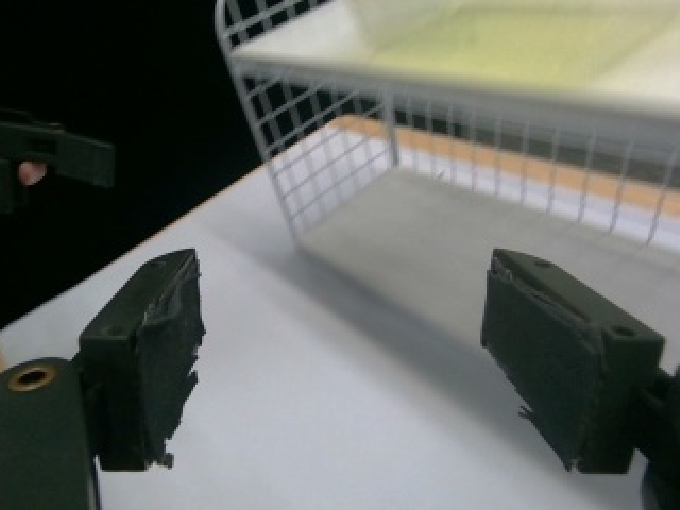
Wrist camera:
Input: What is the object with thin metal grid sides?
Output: A wire shelf rack
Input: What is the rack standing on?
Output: The rack is standing on a white table.
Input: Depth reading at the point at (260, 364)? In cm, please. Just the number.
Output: 38.0
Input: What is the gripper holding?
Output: Nothing
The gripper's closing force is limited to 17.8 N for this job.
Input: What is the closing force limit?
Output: The closing force limit is 17.8 N.
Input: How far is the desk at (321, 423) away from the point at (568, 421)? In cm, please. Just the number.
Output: 27.1
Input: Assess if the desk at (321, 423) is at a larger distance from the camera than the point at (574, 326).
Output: Yep
